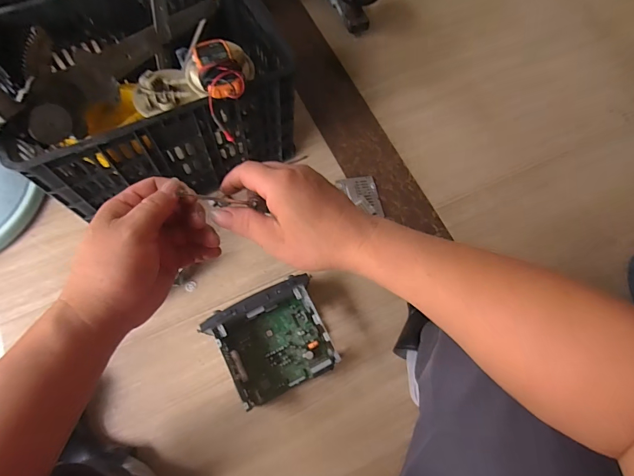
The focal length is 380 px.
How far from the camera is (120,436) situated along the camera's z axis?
68.8 centimetres

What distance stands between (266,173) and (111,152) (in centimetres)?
47.7

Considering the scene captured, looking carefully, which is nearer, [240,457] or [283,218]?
[283,218]

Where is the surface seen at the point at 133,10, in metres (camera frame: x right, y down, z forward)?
(-0.383, -0.475, 0.796)

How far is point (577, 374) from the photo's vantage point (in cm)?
23.4

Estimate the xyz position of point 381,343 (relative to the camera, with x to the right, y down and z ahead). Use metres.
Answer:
(0.131, 0.215, 0.780)

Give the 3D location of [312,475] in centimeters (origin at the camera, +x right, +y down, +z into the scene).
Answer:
(-0.7, 43.4, 69.7)

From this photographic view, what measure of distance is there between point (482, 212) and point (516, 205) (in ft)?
0.402

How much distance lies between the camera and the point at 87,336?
0.849 ft

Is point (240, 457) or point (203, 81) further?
point (240, 457)

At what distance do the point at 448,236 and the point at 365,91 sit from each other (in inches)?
17.81

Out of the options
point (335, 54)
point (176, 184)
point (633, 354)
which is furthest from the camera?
point (335, 54)

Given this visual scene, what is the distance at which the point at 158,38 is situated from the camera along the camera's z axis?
0.734 metres

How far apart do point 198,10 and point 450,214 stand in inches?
28.01

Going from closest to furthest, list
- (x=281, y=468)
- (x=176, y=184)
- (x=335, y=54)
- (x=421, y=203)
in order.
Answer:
1. (x=176, y=184)
2. (x=281, y=468)
3. (x=421, y=203)
4. (x=335, y=54)

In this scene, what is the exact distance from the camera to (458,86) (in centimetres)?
103.8

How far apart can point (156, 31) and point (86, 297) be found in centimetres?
65.2

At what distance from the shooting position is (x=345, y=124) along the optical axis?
96.9 cm

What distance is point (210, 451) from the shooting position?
2.285ft

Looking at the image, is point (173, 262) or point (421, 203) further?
point (421, 203)

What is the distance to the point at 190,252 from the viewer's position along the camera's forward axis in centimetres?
34.9

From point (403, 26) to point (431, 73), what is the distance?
183 millimetres

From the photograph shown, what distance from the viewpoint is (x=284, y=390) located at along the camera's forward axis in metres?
0.723
